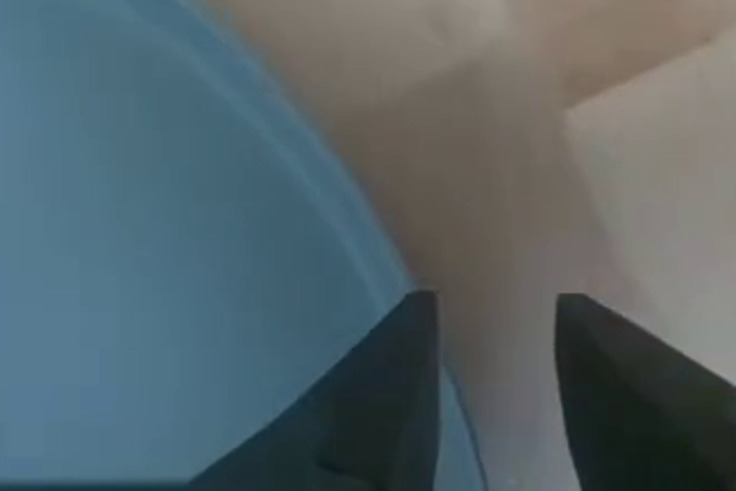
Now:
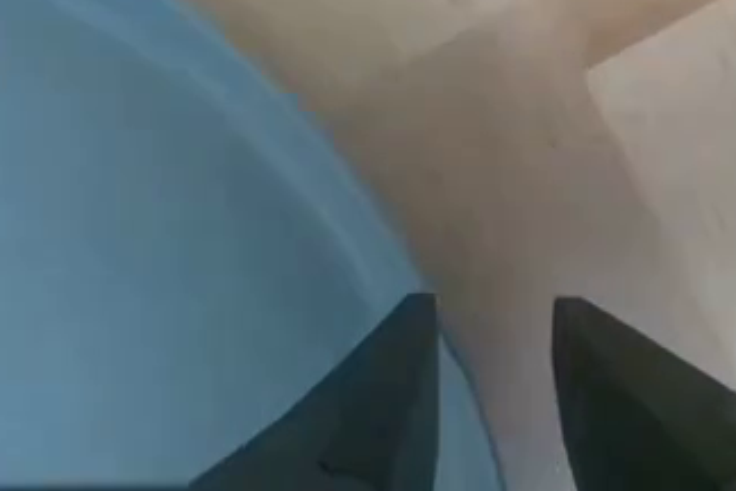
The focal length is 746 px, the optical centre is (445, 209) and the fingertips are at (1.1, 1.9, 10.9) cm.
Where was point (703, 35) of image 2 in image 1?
[672, 85]
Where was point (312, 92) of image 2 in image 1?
[316, 108]
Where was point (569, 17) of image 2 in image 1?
[548, 59]
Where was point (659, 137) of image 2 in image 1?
[626, 176]
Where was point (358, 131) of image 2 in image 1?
[359, 148]
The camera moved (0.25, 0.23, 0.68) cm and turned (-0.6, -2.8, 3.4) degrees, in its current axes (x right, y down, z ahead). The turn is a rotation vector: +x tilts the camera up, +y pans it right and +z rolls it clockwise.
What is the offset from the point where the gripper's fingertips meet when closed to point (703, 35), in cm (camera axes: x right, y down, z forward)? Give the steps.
In image 1: (672, 85)
Lens distortion: small
Without the rotation = (672, 85) rotated by (0.6, 2.8, -3.4) degrees = (705, 60)
Shift in y = 60 - 35 = 25 px
Pixels from centre = 60 - 209 = -149 px
Depth = (focal length * move down - pixels from centre * move ahead) / shift = (746 * 0.23 - (-149) * 0.68) / 25 = (171.58 - (-101.32)) / 25 = 272.9 / 25 = 10.9 cm
Right of the camera = (x - centre x) * depth / focal length = (703 - 445) * 10.9 / 746 = 3.8 cm
Down from the camera = (y - centre y) * depth / focal length = (35 - 209) * 10.9 / 746 = -2.5 cm
From the fingertips = (right, down, depth) - fingertips = (3.8, -2.5, 10.9) - (1.1, 1.9, 10.9) = (2.7, -4.4, 0.0) cm
Is that point where the fingertips would close? no
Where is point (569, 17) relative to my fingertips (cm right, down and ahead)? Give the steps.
In image 1: (548, 59)
Lens distortion: small
Without the rotation = (548, 59) rotated by (0.6, 2.8, -3.4) degrees = (576, 43)
Shift in y = 43 - 17 = 26 px
Pixels from centre = 43 - 209 = -166 px
Depth = (focal length * move down - pixels from centre * move ahead) / shift = (746 * 0.23 - (-166) * 0.68) / 26 = (171.58 - (-112.88)) / 26 = 284.46 / 26 = 10.9 cm
Right of the camera = (x - centre x) * depth / focal length = (569 - 445) * 10.9 / 746 = 1.8 cm
Down from the camera = (y - centre y) * depth / focal length = (17 - 209) * 10.9 / 746 = -2.8 cm
From the fingertips = (right, down, depth) - fingertips = (1.8, -2.8, 10.9) - (1.1, 1.9, 10.9) = (0.7, -4.7, 0.0) cm
Is that point where the fingertips would close? no
